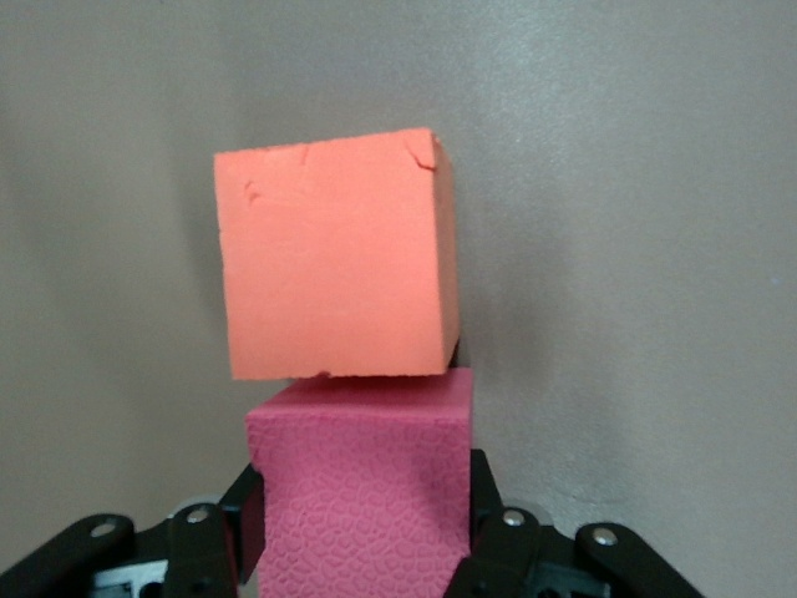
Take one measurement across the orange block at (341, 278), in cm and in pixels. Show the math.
True size ≈ 6.1 cm
Endpoints: (330, 141), (350, 375)
Size in pixels = √((350 − 330)² + (375 − 141)²) = 235 px
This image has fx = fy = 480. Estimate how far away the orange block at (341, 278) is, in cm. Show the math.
Depth = focal length × true size / size in pixels = 480 × 6.1 / 235 = 12.5 cm
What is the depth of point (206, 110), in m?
0.19
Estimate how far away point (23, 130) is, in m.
0.20
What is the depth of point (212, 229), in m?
0.19
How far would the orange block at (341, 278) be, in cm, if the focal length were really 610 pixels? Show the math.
Depth = focal length × true size / size in pixels = 610 × 6.1 / 235 = 15.8 cm
